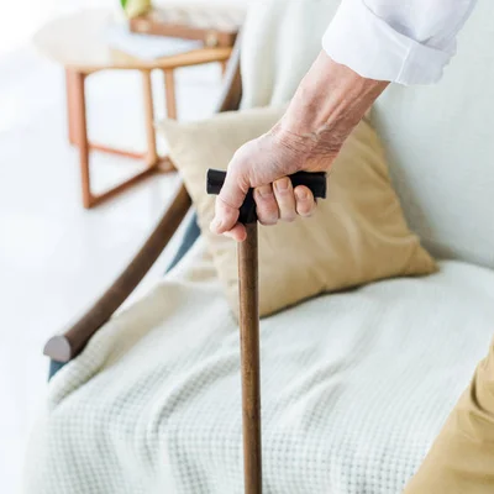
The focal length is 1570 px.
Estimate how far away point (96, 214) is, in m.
3.165
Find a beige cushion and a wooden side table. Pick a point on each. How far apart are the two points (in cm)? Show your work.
Beige cushion: pixel (315, 241), depth ≈ 214.3 cm
Wooden side table: pixel (98, 57), depth ≈ 293.9 cm
Gap across the image ≈ 53.5 cm
Depth gap = 293.9 − 214.3 = 79.6 cm
Straight-line distance = √(gap across the image² + depth gap²) = √(53.5² + 79.6²) = 95.9 cm
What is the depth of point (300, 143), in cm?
166.0
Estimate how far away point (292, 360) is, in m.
2.009
